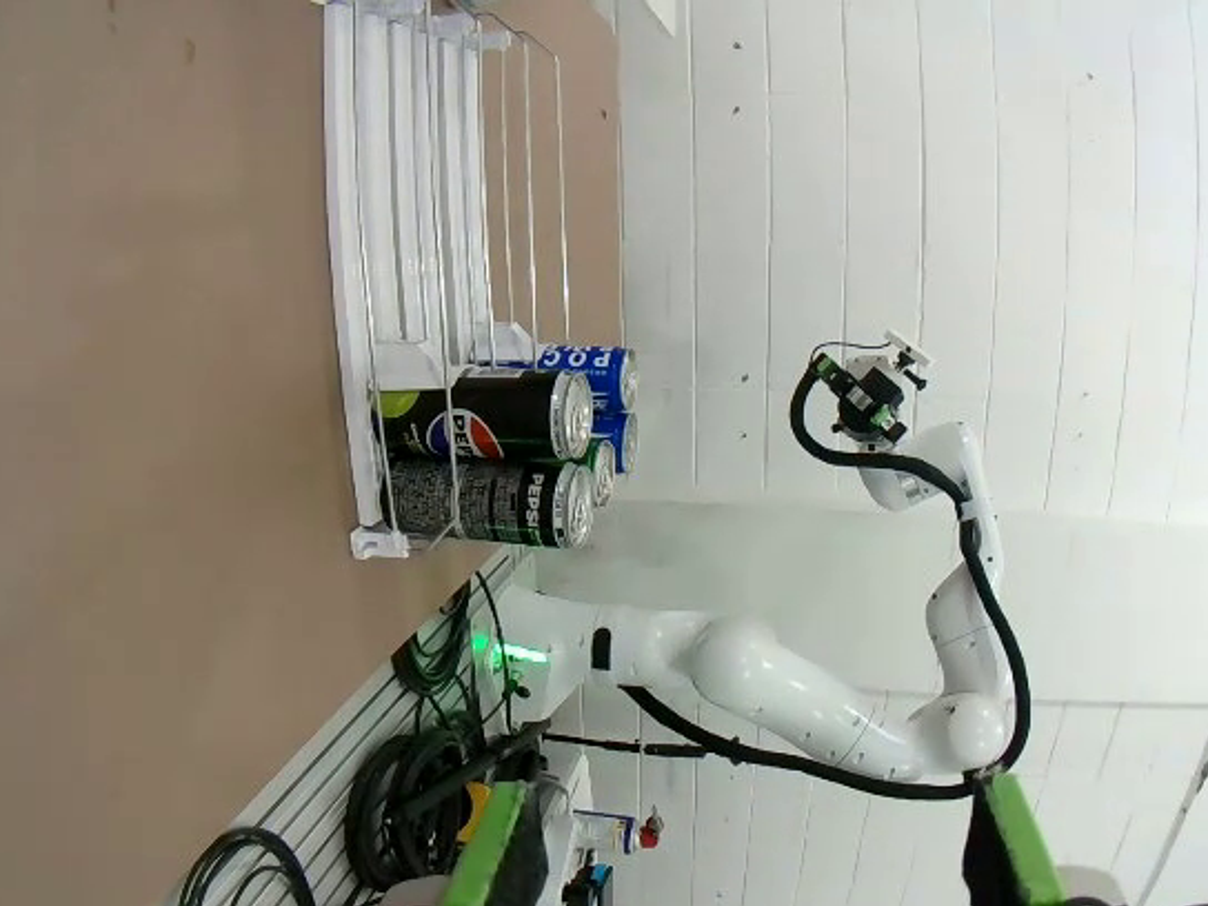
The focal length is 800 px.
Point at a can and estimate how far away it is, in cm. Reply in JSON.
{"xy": [509, 411], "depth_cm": 47.3}
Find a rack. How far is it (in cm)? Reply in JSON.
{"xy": [429, 89], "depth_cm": 51.5}
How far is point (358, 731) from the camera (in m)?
0.79
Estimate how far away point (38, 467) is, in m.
0.26
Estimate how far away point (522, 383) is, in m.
0.48
